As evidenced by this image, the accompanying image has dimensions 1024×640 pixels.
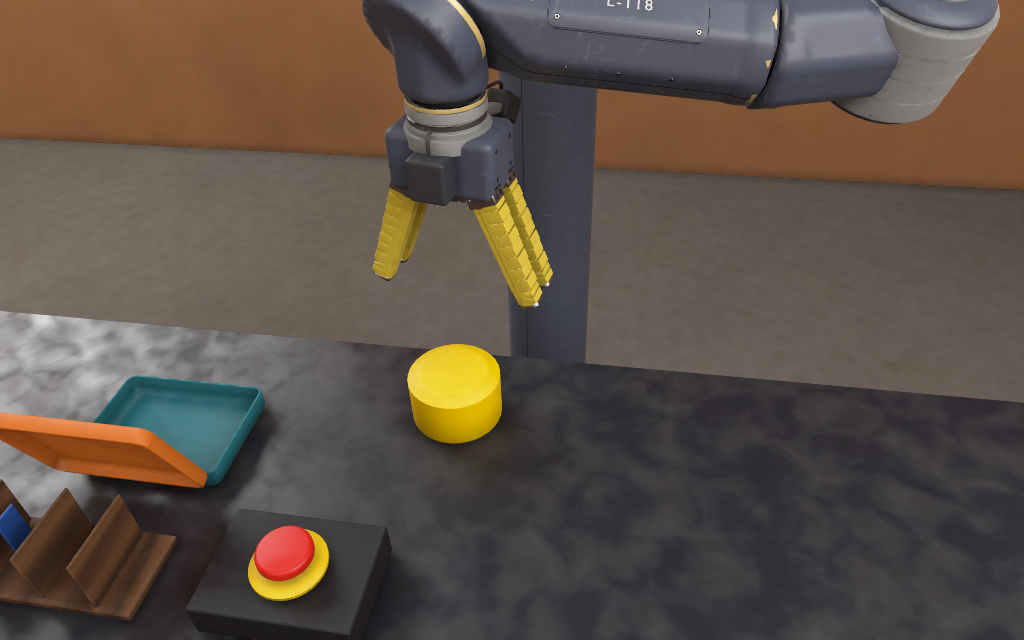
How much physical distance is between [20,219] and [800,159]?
276.4 cm

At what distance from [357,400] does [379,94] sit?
6.992ft

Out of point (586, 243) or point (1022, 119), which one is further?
point (1022, 119)

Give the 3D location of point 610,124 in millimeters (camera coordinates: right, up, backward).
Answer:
(353, 700, -2639)

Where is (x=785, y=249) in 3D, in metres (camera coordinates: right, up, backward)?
(0.859, 0.221, -2.315)

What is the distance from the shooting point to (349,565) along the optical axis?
61.8cm

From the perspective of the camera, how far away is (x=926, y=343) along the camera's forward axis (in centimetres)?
196.1

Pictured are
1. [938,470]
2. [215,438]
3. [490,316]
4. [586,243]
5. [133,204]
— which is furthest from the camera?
[133,204]

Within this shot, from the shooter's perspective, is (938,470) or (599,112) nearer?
(938,470)

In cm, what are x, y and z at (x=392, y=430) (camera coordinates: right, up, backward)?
(-12.6, -11.7, -78.0)

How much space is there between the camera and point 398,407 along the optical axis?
80.6 centimetres

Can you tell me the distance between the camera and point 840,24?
498 millimetres

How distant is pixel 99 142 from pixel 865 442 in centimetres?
321.8

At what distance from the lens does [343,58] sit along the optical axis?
2647mm

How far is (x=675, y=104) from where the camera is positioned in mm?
2554

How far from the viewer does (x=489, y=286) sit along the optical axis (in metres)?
2.21

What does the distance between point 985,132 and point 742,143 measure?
77.2cm

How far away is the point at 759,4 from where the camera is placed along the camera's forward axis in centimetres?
49.5

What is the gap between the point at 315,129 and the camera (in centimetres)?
285.0

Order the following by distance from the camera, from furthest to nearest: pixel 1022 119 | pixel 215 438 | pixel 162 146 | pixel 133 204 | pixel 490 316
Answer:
pixel 162 146, pixel 133 204, pixel 1022 119, pixel 490 316, pixel 215 438

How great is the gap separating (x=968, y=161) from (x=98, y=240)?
116.55 inches

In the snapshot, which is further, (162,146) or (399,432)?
(162,146)

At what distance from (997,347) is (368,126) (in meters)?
2.17
